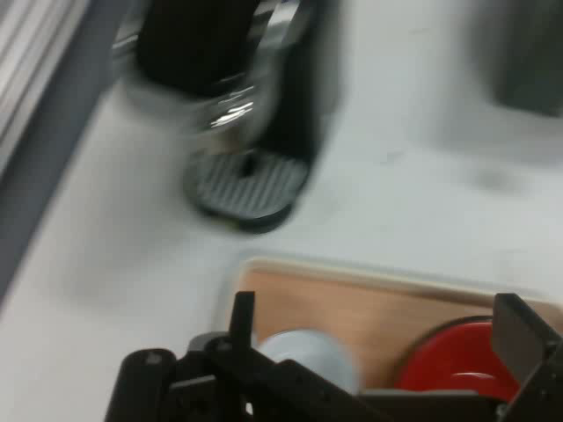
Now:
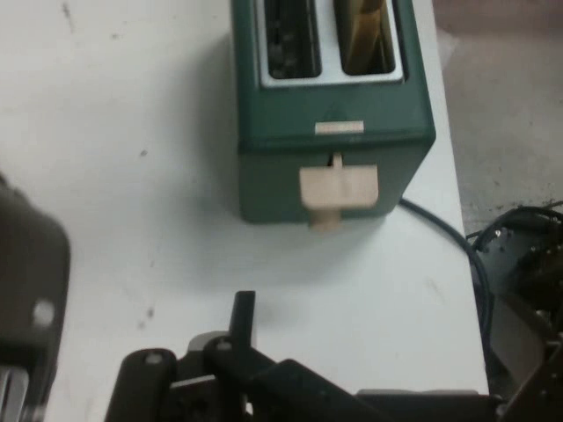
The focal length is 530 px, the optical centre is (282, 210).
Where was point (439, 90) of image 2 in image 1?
out of view
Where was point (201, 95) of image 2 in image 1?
out of view
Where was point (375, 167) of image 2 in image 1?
out of view
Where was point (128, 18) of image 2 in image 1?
out of view
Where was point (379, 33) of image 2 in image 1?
out of view
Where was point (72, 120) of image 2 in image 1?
out of view
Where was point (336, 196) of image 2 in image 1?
out of view
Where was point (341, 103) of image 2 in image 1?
out of view
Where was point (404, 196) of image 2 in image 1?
out of view
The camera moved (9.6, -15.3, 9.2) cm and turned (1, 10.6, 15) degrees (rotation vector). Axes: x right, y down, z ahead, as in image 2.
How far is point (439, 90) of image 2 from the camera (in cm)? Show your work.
Same point in image 1: out of view, so can't triangulate
Estimated depth: about 53.5 cm
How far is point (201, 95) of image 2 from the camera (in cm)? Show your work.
Same point in image 1: out of view, so can't triangulate
Estimated depth: about 53.4 cm
